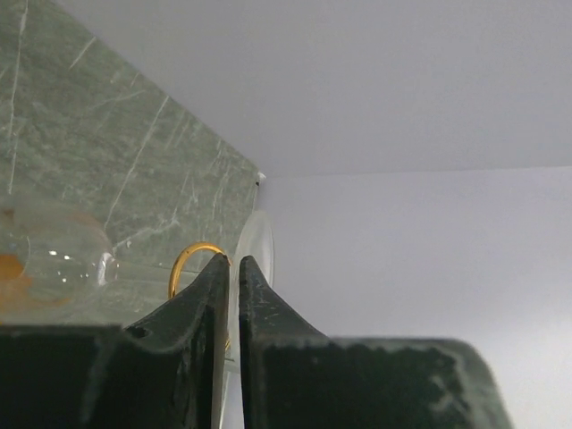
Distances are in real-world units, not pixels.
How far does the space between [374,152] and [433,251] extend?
22.1 centimetres

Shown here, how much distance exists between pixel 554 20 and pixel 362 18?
0.194 m

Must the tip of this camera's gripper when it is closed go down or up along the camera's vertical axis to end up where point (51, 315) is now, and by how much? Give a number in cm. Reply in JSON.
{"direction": "down", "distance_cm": 10.2}

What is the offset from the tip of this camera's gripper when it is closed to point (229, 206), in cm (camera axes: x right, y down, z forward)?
(-9.9, -3.6, 64.7)

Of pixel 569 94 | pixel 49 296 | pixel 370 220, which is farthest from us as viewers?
pixel 370 220

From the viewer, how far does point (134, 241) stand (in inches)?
21.92

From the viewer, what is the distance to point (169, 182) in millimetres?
625

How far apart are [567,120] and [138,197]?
0.636 metres

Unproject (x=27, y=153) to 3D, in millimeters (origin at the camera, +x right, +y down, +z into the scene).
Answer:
(-292, -69, 408)

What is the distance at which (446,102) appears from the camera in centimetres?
57.9

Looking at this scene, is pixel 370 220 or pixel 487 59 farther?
pixel 370 220

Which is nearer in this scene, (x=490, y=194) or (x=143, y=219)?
(x=143, y=219)

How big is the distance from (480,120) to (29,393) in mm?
683

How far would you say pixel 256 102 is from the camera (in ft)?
2.067

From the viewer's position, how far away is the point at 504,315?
69.0 cm

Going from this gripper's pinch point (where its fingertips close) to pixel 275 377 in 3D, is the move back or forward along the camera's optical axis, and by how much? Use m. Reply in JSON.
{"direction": "back", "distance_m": 0.116}

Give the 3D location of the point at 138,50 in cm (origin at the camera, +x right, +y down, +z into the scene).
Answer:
(-20.5, -22.9, 51.9)

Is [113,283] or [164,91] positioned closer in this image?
[113,283]

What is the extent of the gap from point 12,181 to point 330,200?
2.046 feet

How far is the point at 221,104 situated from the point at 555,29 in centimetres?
44.7

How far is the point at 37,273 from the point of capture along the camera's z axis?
1.369 feet

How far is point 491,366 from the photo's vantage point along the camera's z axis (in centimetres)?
67.7

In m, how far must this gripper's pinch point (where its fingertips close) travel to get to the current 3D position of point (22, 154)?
0.385

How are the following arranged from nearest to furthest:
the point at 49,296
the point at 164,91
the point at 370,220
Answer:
1. the point at 49,296
2. the point at 164,91
3. the point at 370,220

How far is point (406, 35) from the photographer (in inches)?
18.15

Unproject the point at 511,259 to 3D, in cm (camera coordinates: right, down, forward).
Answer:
(39.4, 7.9, 71.1)

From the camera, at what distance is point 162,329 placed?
7.6 centimetres
